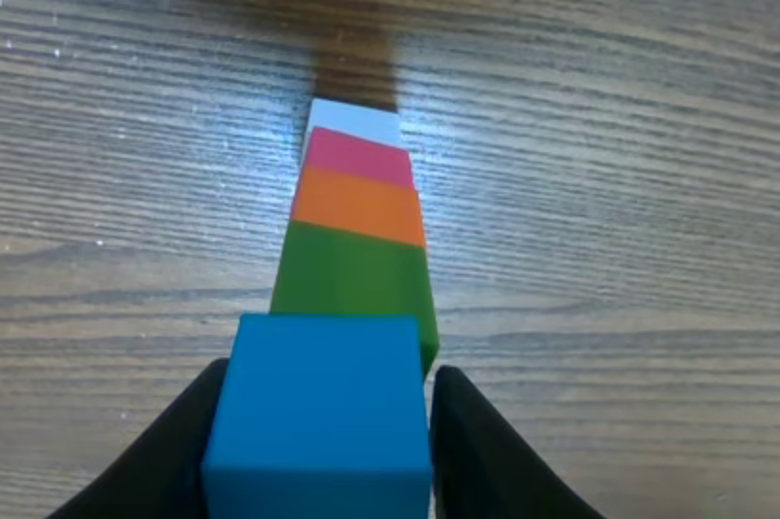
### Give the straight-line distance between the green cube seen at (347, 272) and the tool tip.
Approx. 0.021 metres

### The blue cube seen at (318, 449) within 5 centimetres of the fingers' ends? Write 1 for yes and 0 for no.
1

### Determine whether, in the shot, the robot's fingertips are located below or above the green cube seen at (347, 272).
Below

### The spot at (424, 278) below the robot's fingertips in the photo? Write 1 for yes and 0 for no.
0

